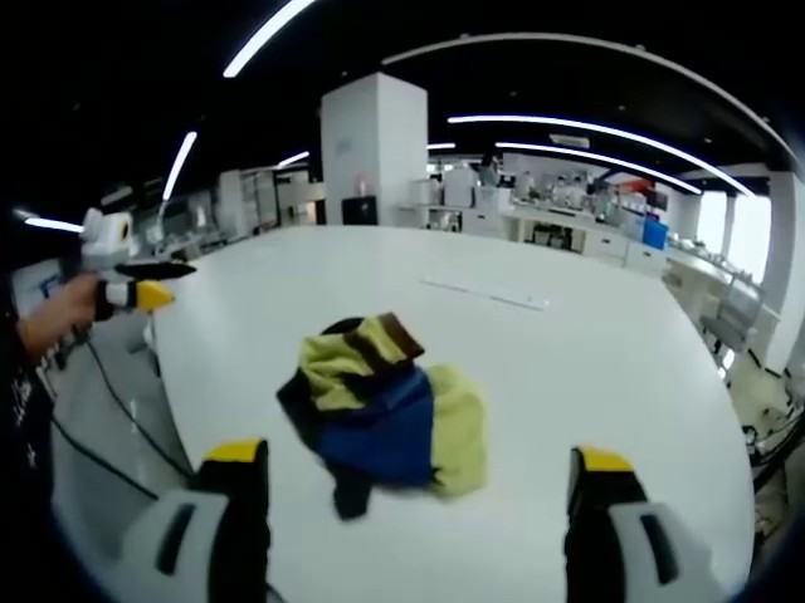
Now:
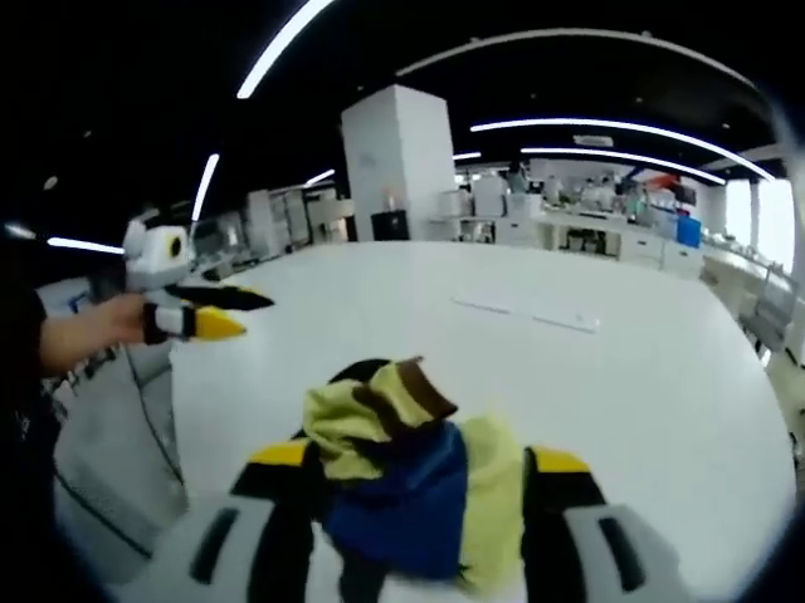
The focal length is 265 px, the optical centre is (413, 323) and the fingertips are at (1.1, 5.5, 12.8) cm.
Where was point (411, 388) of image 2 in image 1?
[389, 331]
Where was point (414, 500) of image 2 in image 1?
[391, 416]
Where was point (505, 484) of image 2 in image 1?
[462, 411]
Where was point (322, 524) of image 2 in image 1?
[315, 449]
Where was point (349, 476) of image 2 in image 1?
[337, 407]
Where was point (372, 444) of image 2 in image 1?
[358, 378]
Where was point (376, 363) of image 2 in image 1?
[357, 319]
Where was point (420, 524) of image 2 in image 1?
[398, 436]
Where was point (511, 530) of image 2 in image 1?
[469, 447]
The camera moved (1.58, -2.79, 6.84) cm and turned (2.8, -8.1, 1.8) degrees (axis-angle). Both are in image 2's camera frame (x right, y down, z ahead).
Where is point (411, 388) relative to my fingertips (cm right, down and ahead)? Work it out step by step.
In image 1: (389, 331)
Lens distortion: small
With the camera's turn undone = (389, 331) rotated by (-2.8, 8.1, -1.8) degrees = (427, 344)
Parallax in y = 344 − 388 = -44 px
Pixels from centre = 344 − 323 = 21 px
Depth = (focal length × move down − pixels from centre × move ahead) ÷ parallax = (265 × (-2.79) − 21 × 6.84) ÷ (-44) = (-739.35 − 143.64) ÷ (-44) = -882.99 ÷ (-44) = 20.1 cm
Right of the camera = (x − centre x) × depth ÷ focal length = (411 − 413) × 20.1 ÷ 265 = -0.2 cm
Down from the camera = (y − centre y) × depth ÷ focal length = (388 − 323) × 20.1 ÷ 265 = 4.9 cm
Offset = (right, down, depth) − fingertips = (-0.2, 4.9, 20.1) − (1.1, 5.5, 12.8) = (-1.3, -0.6, 7.3) cm
If I closed now, would that point be between the fingertips? no
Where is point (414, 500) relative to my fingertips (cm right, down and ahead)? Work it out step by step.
In image 1: (391, 416)
Lens distortion: too large to triangulate
Estimated depth ≈ 15.7 cm
Right of the camera ≈ 0.0 cm
Down from the camera ≈ 12.5 cm
Offset = (right, down, depth) − fingertips = (0.0, 12.5, 15.7) − (1.1, 5.5, 12.8) = (-1.1, 7.0, 2.9) cm
If I closed now, would that point be between the fingertips? no
